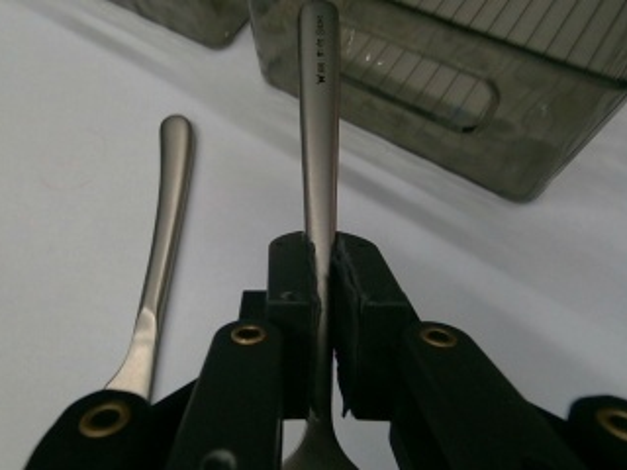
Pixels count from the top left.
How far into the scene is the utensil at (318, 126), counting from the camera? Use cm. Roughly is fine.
10 centimeters
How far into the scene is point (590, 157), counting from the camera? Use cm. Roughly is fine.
21 centimeters
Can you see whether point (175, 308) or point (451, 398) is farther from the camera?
point (175, 308)
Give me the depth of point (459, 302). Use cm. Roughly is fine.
18 centimeters
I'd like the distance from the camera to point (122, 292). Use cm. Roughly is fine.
19 centimeters
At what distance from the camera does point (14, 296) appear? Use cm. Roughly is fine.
19 centimeters
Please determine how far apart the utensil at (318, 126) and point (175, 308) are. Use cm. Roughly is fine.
12 centimeters
